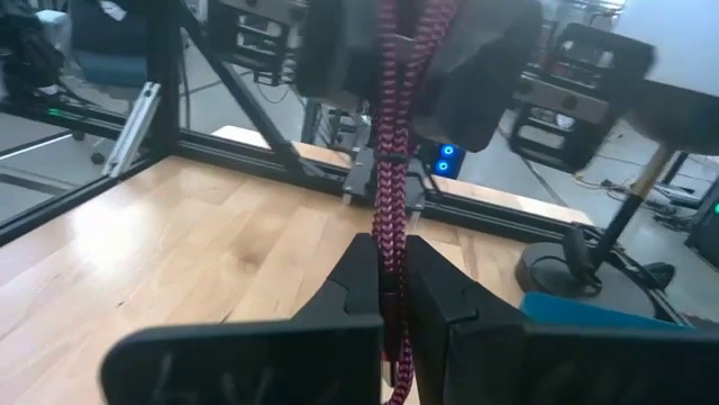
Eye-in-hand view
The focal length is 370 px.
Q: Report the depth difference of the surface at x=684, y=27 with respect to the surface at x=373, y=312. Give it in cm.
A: 23.8
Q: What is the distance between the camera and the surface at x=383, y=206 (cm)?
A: 9.6
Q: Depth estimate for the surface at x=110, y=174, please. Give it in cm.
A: 49.1
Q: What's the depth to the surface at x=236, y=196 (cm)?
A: 51.6
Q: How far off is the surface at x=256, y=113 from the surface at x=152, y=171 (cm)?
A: 17.4
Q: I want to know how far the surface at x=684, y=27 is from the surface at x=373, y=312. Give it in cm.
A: 39.5
